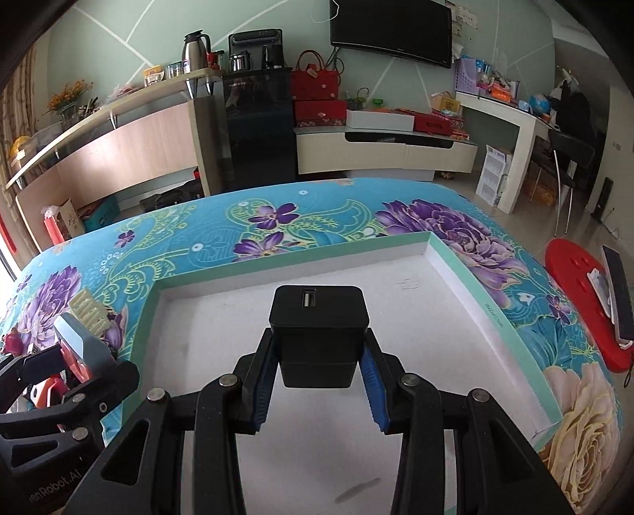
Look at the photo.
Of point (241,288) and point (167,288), point (241,288) is lower.
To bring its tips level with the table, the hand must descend 59 mm.
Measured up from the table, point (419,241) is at 21 mm.
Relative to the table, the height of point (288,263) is 20 mm.
